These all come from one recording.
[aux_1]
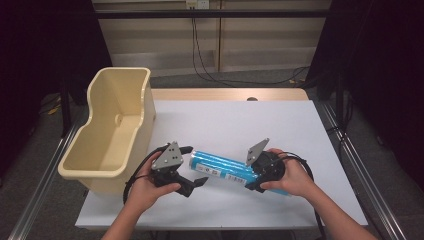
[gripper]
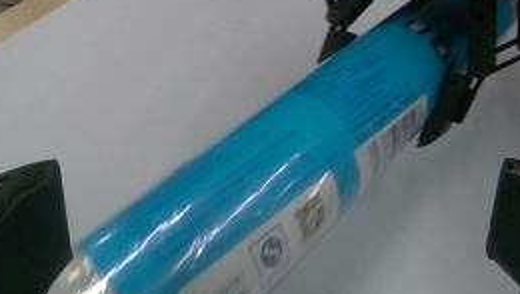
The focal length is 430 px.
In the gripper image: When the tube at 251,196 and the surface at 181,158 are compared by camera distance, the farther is the surface at 181,158.
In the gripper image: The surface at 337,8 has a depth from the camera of 9.4 in.
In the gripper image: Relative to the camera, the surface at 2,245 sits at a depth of 2.6 in.
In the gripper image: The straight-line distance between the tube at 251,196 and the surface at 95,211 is 5.6 in.
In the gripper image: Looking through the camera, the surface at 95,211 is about 10.0 in away.
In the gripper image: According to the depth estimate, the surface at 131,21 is 17.2 in from the camera.
